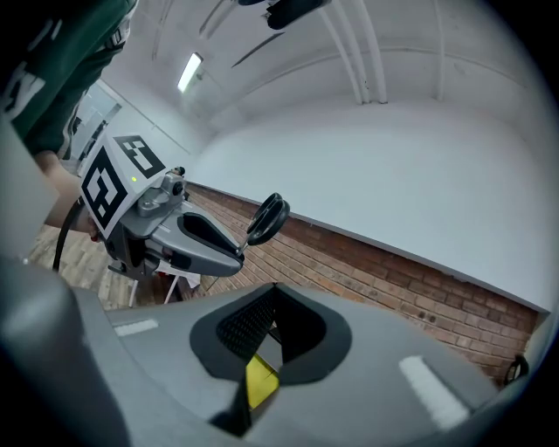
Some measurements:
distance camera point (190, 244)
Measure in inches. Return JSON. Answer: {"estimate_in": 4.8}
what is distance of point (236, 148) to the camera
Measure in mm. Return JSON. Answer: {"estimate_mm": 1893}
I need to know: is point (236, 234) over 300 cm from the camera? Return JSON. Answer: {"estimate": false}
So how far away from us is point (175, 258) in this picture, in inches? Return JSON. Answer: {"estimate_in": 4.4}
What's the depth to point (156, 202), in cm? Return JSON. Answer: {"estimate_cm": 10.9}
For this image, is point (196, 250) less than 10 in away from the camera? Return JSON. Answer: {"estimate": true}
